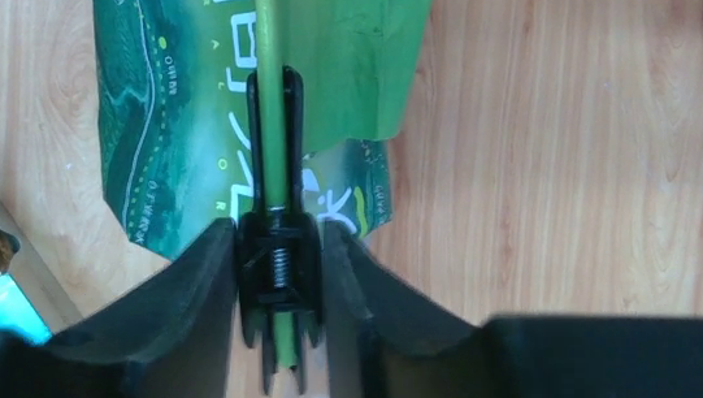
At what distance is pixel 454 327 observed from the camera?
0.272 feet

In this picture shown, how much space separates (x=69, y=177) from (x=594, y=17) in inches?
13.70

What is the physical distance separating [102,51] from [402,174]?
20.2cm

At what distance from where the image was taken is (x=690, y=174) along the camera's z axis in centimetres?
41.0

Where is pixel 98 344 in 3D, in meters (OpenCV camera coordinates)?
(-0.032, 0.018, 0.068)

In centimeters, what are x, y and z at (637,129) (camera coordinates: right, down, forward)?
(18.9, -4.7, 39.6)

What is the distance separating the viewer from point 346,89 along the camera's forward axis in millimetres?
186

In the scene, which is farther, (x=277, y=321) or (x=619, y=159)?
(x=619, y=159)

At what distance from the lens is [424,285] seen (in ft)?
1.240

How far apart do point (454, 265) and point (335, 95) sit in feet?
0.730

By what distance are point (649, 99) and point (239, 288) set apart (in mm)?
352

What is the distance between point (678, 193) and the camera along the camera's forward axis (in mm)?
410

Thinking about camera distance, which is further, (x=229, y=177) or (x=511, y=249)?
(x=511, y=249)

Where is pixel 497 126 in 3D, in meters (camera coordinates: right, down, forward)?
(0.093, -0.047, 0.373)

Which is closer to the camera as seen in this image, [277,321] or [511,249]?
[277,321]

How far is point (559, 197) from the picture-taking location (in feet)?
1.281

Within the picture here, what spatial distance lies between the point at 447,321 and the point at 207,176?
12.2cm

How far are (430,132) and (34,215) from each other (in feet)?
0.823

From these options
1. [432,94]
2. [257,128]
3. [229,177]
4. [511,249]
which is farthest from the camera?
[511,249]

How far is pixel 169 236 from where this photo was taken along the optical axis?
20.1cm

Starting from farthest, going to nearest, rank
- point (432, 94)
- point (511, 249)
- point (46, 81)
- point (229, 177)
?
point (511, 249)
point (432, 94)
point (46, 81)
point (229, 177)

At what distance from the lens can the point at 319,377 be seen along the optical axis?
0.371 m

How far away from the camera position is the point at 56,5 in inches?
11.83
